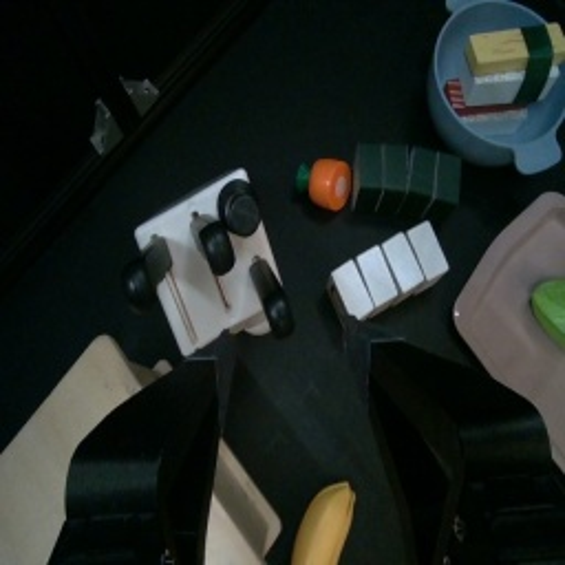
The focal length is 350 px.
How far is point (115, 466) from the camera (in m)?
0.070
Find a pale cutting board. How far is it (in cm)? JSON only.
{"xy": [54, 451], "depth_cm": 18.9}
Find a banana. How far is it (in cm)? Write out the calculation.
Pixel: (327, 526)
Opposite edges: (304, 517), (348, 532)
Span in pixels = sqrt((348 - 304)^2 + (532 - 517)^2) = 46 px
Real span: about 3.3 cm
Distance = focal length * real span / span in pixels = 350 * 3.3 / 46 = 25.1 cm
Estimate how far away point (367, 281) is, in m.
0.279
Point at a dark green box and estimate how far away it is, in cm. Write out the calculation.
Pixel: (407, 175)
Opposite edges: (354, 179), (457, 189)
Span in pixels = sqrt((457 - 354)^2 + (189 - 179)^2) = 103 px
Real span: about 8.9 cm
Distance = focal length * real span / span in pixels = 350 * 8.9 / 103 = 30.2 cm
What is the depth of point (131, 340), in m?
0.316
